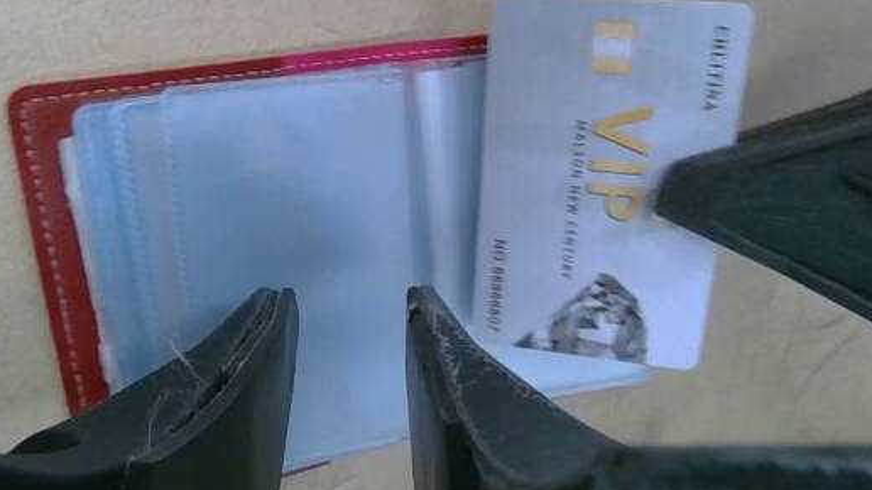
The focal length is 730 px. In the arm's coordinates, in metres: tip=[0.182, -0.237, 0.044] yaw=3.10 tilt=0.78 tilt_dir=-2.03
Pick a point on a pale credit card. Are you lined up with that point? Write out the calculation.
Pale credit card: pixel (615, 73)
Going straight down, the gripper lands at: (305, 267)
Offset right in the picture: about 0.058 m
Offset up in the picture: about 0.047 m
Picture right, in the arm's axes = (cos(yaw), sin(yaw)) = (cos(3.10), sin(3.10)) = (-0.999, 0.042)
Picture up, in the arm's axes = (-sin(yaw), cos(yaw)) = (-0.042, -0.999)
Move = offset right * picture right + offset up * picture up = 0.058 * (-0.999, 0.042) + 0.047 * (-0.042, -0.999) = (-0.060, -0.045) m
New position = tip + move = (0.182, -0.237) + (-0.060, -0.045) = (0.122, -0.282) m
Distance to move = sqrt((-0.060)^2 + (-0.045)^2) = 0.075 m
Lined up (within 0.02 m)? 0.075 >= 0.02, so no
